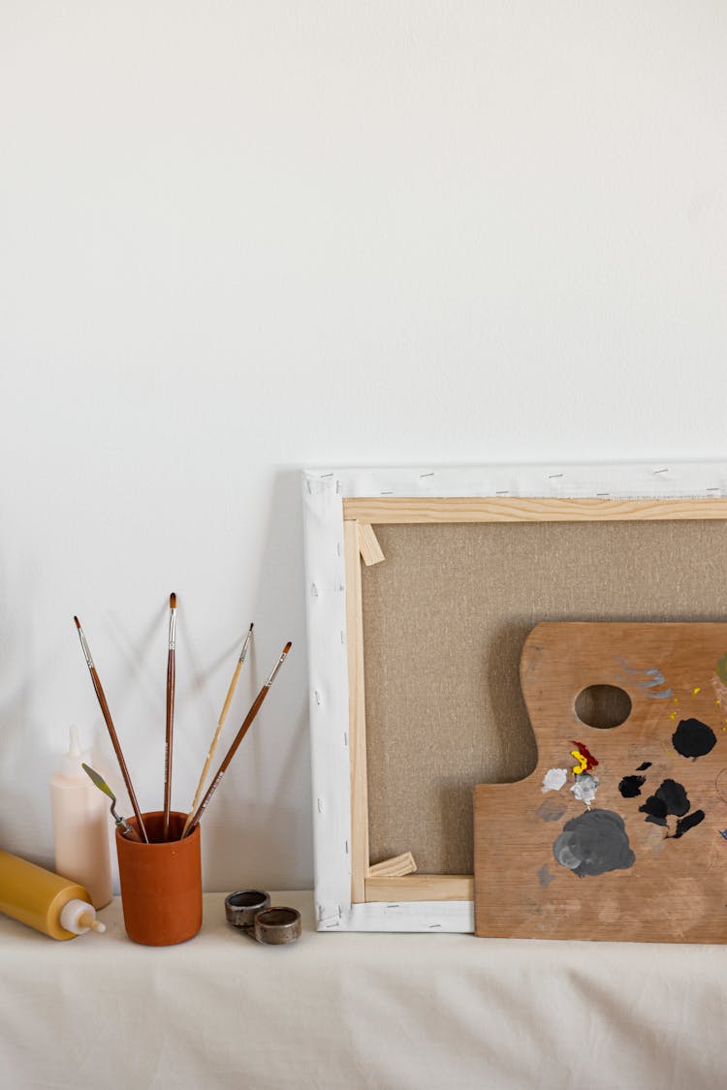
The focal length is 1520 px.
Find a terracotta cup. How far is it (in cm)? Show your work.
Location: (160, 882)
Edges: (158, 810), (163, 945)
Size in the image = √((163 − 158)² + (945 − 810)²) = 135 px
Actual size ≈ 10.2 cm
Depth = focal length × actual size / size in the image = 1520 × 10.2 / 135 = 114.8 cm
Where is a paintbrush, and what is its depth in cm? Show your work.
Location: (169, 707)
Edges: (165, 838), (173, 594)
Size in the image = √((173 − 165)² + (838 − 594)²) = 244 px
Actual size ≈ 18.9 cm
Depth = focal length × actual size / size in the image = 1520 × 18.9 / 244 = 117.7 cm
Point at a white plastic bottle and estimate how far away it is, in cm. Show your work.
Location: (80, 825)
Edges: (72, 727), (94, 906)
Size in the image = √((94 − 72)² + (906 − 727)²) = 180 px
Actual size ≈ 14.2 cm
Depth = focal length × actual size / size in the image = 1520 × 14.2 / 180 = 119.9 cm
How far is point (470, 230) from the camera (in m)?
1.163
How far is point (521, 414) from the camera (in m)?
1.179
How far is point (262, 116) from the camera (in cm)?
116.3
